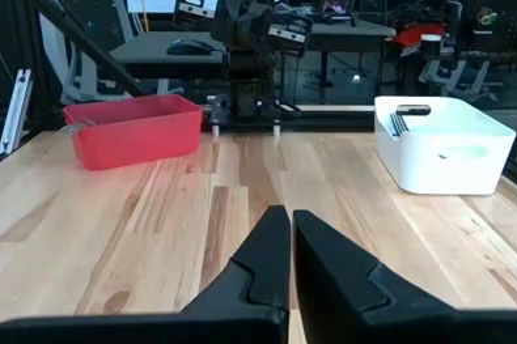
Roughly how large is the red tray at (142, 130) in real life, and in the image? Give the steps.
Physical size ≈ 18.1 cm
Opposite edges: (74, 139), (200, 123)
Size in the image = √((200 − 74)² + (139 − 123)²) = 127 px
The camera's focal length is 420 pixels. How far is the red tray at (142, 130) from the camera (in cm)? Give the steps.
Distance from the camera = focal length × physical size ÷ size in the image = 420 × 18.1 ÷ 127 = 59.9 cm
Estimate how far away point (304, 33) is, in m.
0.572
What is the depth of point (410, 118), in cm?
68.2
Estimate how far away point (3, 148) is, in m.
0.650
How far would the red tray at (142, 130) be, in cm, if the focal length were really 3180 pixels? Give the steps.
Distance from the camera = focal length × physical size ÷ size in the image = 3180 × 18.1 ÷ 127 = 453.2 cm
